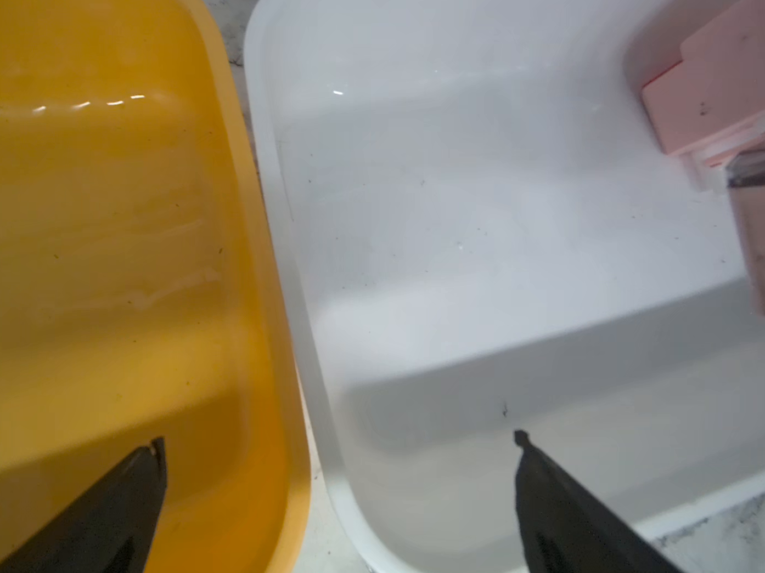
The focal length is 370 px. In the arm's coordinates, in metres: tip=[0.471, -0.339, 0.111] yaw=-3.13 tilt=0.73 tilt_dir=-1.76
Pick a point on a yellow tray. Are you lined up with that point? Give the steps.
Yellow tray: pixel (38, 312)
Where the gripper would land if it went straight down: (314, 438)
Offset right in the picture ≈ -0.125 m
Offset up in the picture ≈ 0.045 m
Picture right, in the arm's axes = (cos(yaw), sin(yaw)) = (cos(-3.13), sin(-3.13)) = (-1.000, -0.012)
Picture up, in the arm's axes = (-sin(yaw), cos(yaw)) = (0.012, -1.000)
Move = offset right × picture right + offset up × picture up = -0.125 × (-1.000, -0.012) + 0.045 × (0.012, -1.000) = (0.126, -0.043) m
New position = tip + move = (0.471, -0.339) + (0.126, -0.043) = (0.597, -0.382) m
Distance to move = √(0.126² + (-0.043)²) = 0.133 m
Lined up (within 0.02 m)? 0.133 ≥ 0.02, so no
